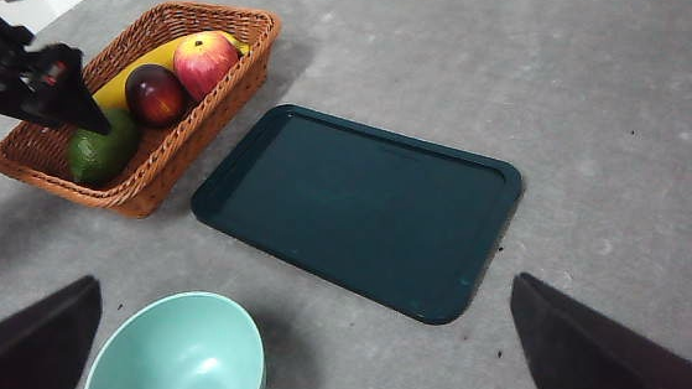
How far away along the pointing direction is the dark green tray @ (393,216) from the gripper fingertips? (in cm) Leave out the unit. 32.1
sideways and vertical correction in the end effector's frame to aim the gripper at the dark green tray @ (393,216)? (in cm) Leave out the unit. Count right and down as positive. [7.4, 14.7]
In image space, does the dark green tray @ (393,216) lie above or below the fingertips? above
